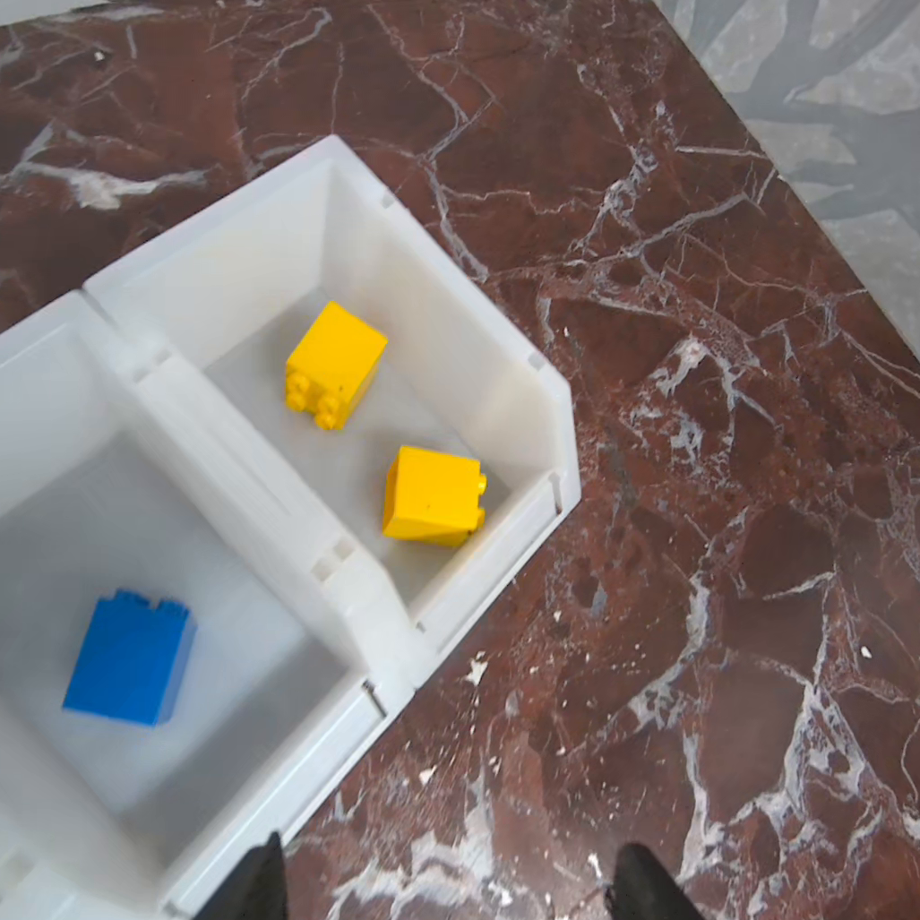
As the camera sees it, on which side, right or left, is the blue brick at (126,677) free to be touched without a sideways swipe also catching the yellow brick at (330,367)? Left.
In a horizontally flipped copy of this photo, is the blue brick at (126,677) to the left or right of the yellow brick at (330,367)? Right.
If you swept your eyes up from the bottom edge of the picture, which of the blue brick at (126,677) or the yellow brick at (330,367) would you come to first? The blue brick.
